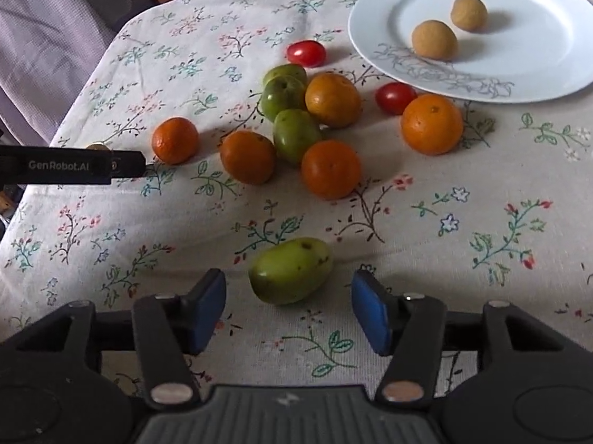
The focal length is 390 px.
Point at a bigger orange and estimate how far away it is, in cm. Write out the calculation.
Pixel: (334, 101)
Edge pixels: (307, 87), (361, 114)
Size in the image = √((361 - 307)² + (114 - 87)²) = 60 px
Real size ≈ 3.6 cm
Depth = focal length × real size / size in the image = 390 × 3.6 / 60 = 23.4 cm
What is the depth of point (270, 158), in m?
0.217
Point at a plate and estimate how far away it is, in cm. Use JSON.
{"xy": [545, 42], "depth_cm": 22.4}
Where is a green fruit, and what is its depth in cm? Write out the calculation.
Pixel: (290, 270)
Edge pixels: (250, 283), (332, 259)
Size in the image = √((332 - 250)² + (283 - 259)²) = 85 px
Real size ≈ 3.4 cm
Depth = focal length × real size / size in the image = 390 × 3.4 / 85 = 15.6 cm
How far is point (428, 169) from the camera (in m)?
0.198
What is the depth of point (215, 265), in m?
0.202
